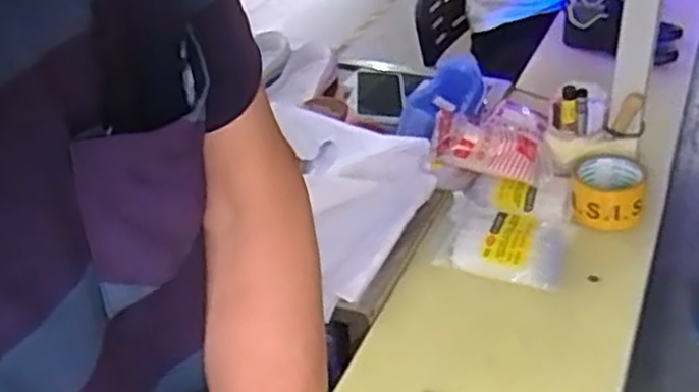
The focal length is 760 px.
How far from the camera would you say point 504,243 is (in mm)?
896

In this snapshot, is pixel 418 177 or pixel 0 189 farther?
pixel 418 177

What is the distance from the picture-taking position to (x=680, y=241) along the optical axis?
3.288ft

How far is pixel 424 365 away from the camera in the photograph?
79.0 centimetres

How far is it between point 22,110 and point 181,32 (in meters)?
0.088

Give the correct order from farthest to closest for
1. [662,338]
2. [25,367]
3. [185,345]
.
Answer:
[662,338] → [185,345] → [25,367]

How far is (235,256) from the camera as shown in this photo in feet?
1.338

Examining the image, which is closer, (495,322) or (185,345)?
(185,345)

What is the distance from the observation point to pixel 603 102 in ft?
3.289

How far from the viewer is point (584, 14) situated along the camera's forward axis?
1.361m

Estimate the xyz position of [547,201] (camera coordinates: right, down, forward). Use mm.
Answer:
(252, 6, 964)

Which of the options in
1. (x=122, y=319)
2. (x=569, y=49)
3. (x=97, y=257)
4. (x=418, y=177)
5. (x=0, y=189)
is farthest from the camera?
(x=569, y=49)

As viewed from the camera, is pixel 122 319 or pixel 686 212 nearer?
pixel 122 319

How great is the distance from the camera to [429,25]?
5.794 ft

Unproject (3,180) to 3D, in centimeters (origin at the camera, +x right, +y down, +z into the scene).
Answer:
(-10.9, -0.5, 23.9)

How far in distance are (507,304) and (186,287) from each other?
21.46 inches

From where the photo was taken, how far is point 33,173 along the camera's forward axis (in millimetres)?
250

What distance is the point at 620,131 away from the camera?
3.247 feet

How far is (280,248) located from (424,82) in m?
0.886

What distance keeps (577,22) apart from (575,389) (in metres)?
0.806

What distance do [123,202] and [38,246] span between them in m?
0.040

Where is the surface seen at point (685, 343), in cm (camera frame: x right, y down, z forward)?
(38.2, 16.8, 86.3)

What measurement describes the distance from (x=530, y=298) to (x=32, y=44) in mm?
705
